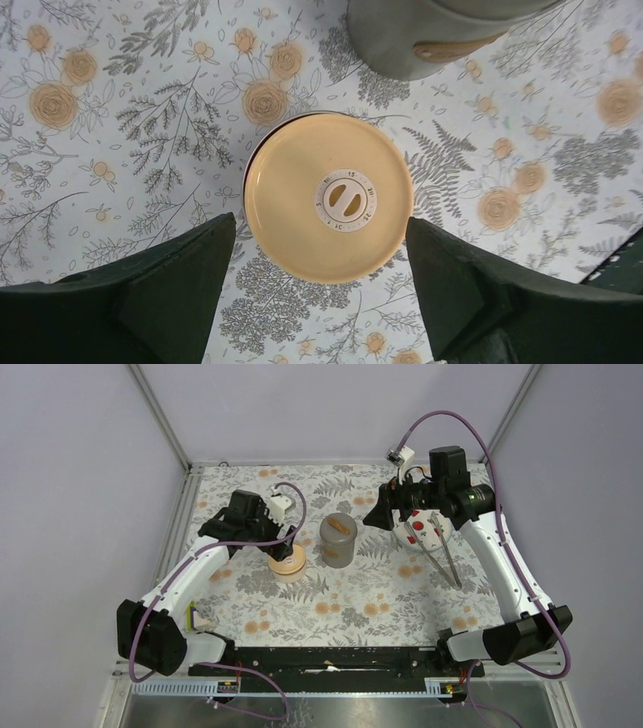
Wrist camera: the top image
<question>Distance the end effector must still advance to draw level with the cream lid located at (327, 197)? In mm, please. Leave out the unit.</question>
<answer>55</answer>
